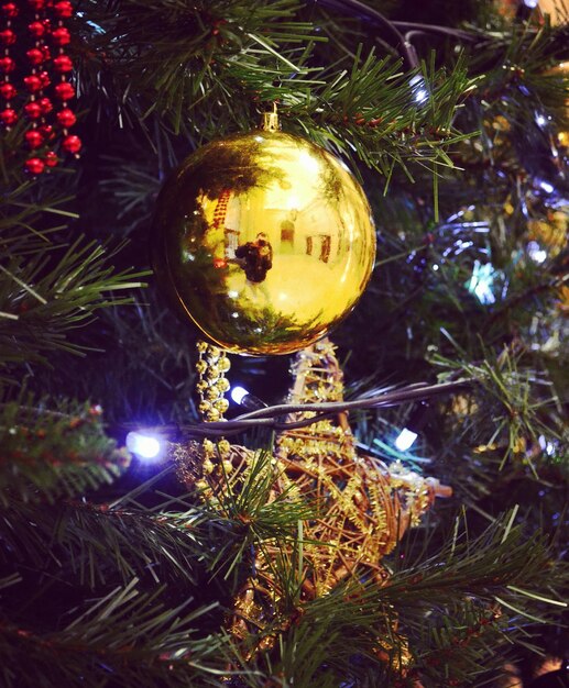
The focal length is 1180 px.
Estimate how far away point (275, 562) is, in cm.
46.1
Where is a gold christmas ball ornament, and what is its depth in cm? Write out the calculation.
Position in the image: (263, 241)
Edges: (210, 144), (316, 337)
Apparent size = sqrt((316 - 210)^2 + (337 - 144)^2) = 220 px
True size: about 8.0 cm
Distance from the camera = focal length * true size / apparent size = 1180 * 8.0 / 220 = 42.9 cm
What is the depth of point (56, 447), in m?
0.352
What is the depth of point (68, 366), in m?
0.622
